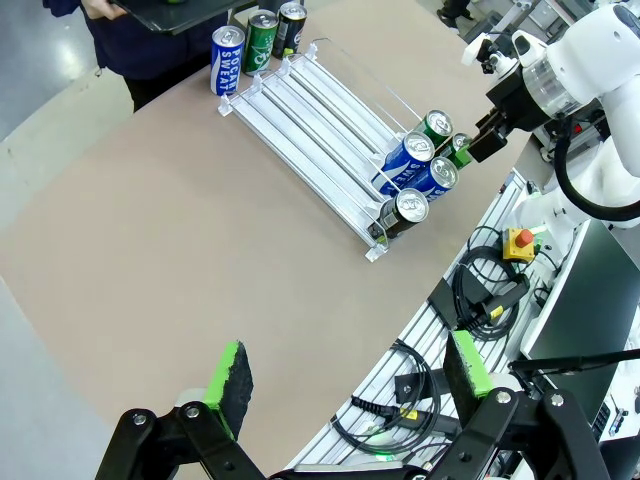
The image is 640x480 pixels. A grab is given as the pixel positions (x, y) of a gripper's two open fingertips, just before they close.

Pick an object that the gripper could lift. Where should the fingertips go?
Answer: [[380, 202], [419, 229]]

